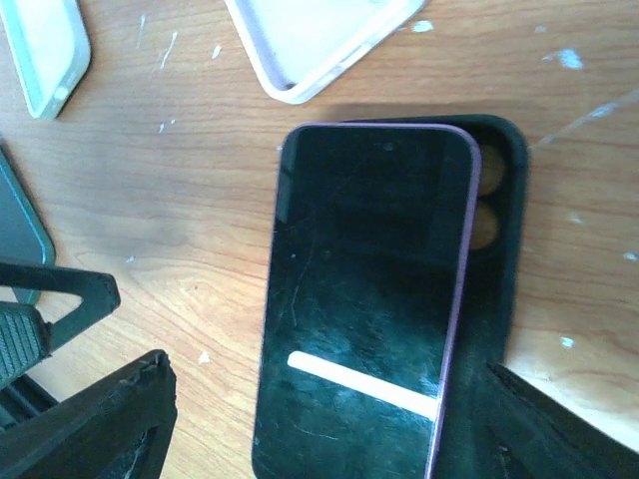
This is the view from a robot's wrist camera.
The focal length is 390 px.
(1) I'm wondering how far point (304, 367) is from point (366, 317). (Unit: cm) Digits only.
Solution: 3.4
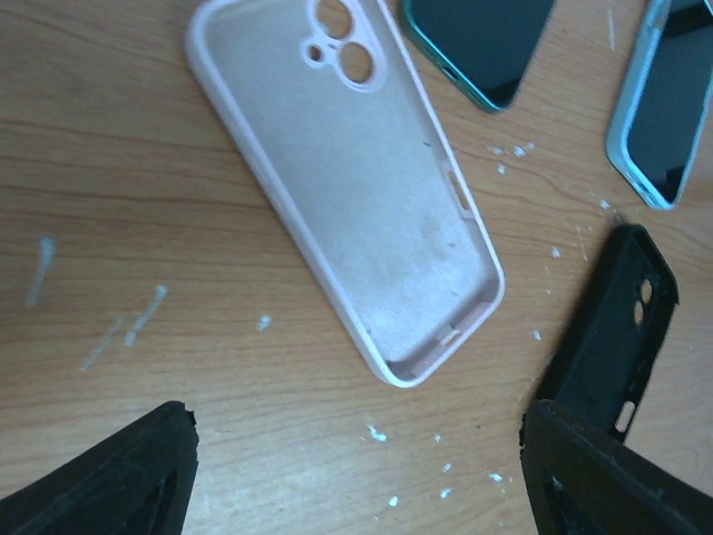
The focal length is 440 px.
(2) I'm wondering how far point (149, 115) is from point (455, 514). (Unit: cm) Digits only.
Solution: 20.6
